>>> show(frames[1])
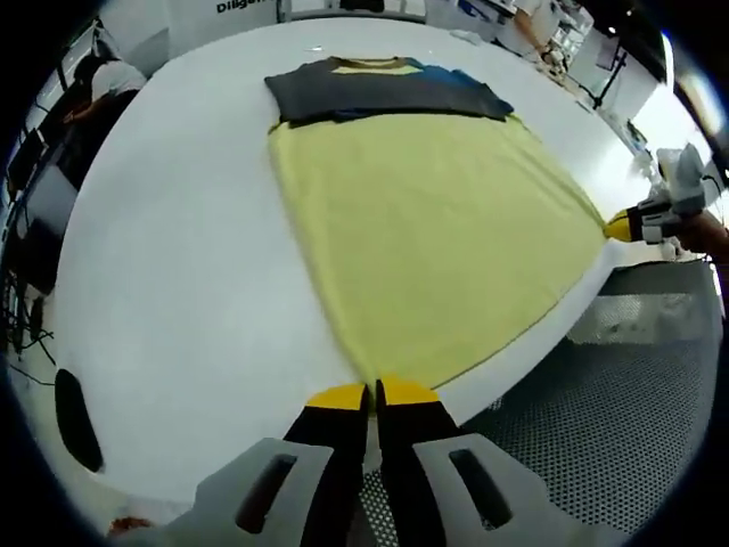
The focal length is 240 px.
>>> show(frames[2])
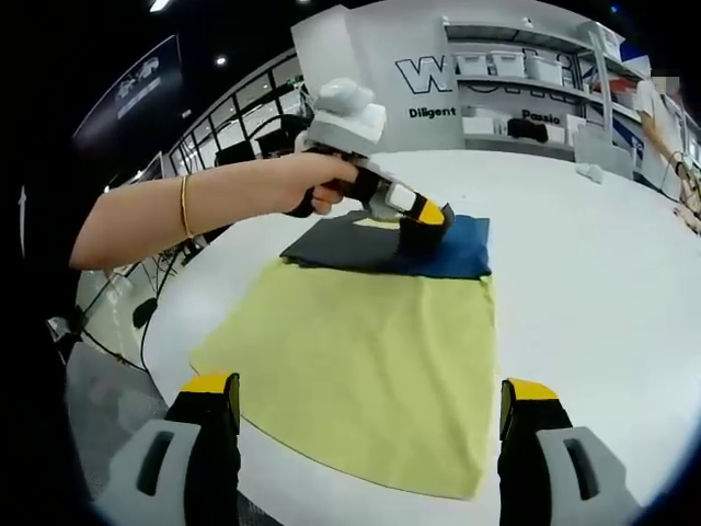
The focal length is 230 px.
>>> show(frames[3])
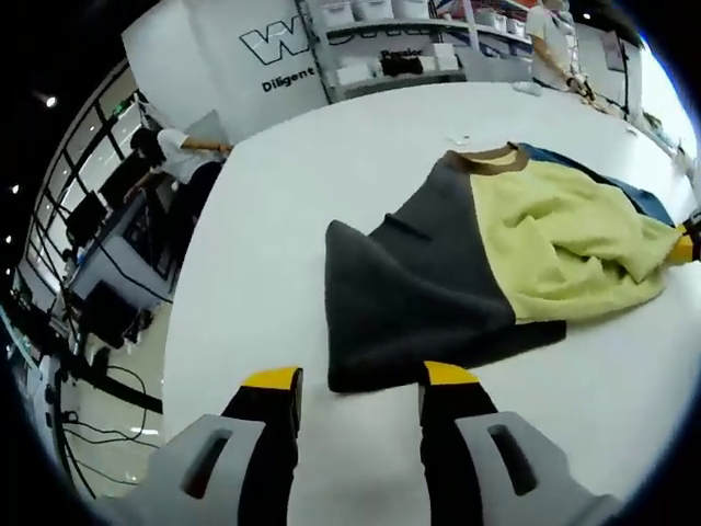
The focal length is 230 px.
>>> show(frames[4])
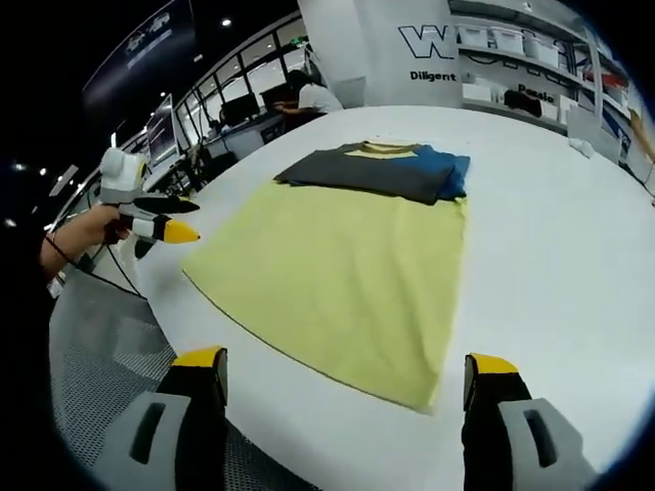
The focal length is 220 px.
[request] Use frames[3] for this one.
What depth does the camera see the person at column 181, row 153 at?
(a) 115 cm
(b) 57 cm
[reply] a
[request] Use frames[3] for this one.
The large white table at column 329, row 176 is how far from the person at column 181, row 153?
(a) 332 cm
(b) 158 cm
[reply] b
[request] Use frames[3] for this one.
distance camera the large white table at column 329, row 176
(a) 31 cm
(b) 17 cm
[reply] a
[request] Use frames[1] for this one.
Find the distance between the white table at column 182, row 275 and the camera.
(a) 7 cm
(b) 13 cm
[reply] b
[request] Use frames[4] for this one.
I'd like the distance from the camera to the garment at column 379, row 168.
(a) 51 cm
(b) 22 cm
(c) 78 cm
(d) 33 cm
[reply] d
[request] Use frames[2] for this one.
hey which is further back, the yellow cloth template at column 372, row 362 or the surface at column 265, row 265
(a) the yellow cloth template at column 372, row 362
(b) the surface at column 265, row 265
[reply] b
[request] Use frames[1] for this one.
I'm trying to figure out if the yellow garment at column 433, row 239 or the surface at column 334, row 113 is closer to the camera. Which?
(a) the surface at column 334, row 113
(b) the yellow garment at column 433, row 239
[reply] b
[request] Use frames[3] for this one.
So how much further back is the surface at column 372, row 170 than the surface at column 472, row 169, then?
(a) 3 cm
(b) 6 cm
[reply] b
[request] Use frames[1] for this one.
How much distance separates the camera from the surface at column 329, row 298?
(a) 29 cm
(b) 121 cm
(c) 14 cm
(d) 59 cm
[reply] c
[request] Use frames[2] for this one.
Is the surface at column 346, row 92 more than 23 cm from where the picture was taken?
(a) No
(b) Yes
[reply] a
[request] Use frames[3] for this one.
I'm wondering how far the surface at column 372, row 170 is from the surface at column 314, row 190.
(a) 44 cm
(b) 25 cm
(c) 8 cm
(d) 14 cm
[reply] c
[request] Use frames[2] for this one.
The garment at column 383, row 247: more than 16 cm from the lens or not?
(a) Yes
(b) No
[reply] a
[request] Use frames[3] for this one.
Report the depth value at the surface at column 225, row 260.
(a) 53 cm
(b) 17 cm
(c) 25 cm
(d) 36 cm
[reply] c
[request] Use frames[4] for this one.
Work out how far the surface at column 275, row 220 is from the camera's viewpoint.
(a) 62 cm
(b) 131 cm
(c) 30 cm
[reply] c
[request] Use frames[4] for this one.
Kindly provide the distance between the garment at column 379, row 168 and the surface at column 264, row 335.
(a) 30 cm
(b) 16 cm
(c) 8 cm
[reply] a
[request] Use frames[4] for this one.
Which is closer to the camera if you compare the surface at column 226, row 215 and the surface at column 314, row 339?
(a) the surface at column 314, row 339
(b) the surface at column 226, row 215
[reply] a
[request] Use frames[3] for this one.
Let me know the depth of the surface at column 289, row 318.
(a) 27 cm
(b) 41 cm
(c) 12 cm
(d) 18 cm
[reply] d
